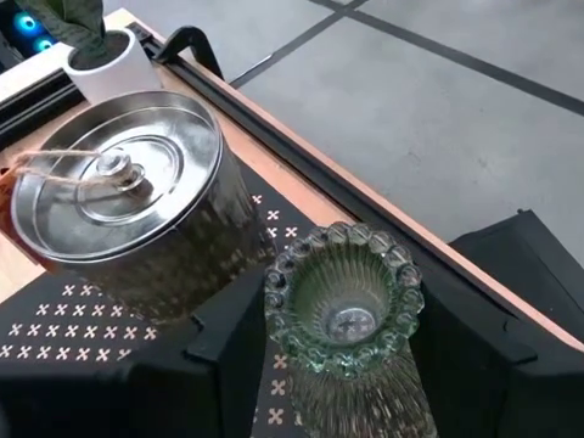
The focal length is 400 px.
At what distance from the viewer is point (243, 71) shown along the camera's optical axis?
193.1 cm

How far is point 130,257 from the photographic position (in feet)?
0.394

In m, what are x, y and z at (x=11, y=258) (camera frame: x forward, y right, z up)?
(0.425, -0.298, -0.042)

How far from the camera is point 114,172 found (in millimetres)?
137

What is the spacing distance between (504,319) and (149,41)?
0.632 metres

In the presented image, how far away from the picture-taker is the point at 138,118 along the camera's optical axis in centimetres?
15.6

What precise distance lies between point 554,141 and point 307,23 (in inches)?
52.60

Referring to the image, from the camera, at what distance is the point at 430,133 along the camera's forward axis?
1.493 meters

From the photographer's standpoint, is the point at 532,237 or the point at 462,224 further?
the point at 462,224

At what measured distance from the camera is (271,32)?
6.807 feet

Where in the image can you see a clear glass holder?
(343, 308)

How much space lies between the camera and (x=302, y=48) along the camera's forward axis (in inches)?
76.80

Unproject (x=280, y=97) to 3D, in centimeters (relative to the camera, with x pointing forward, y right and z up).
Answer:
(177.0, -5.1, 54.4)

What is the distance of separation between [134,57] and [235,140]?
0.555 feet

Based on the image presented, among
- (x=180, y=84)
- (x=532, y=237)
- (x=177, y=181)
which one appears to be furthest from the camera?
(x=532, y=237)

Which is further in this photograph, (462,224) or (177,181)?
(462,224)

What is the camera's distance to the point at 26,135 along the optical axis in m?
0.540

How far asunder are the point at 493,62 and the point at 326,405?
188.2cm
